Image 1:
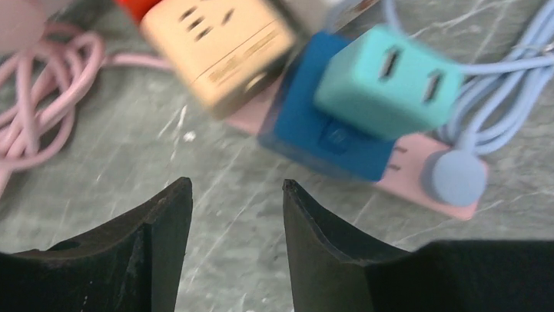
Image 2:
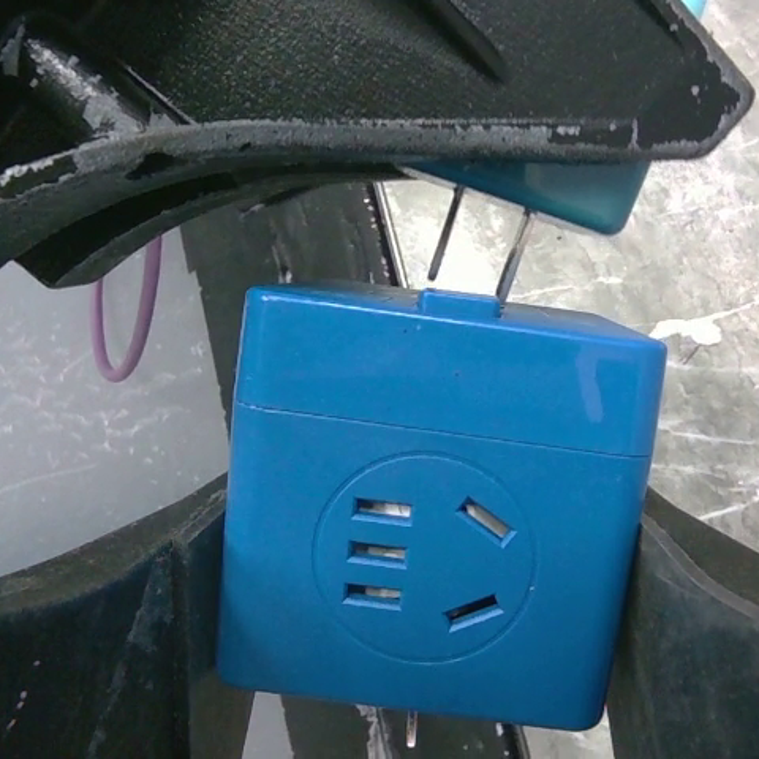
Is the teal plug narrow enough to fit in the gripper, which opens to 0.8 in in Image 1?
no

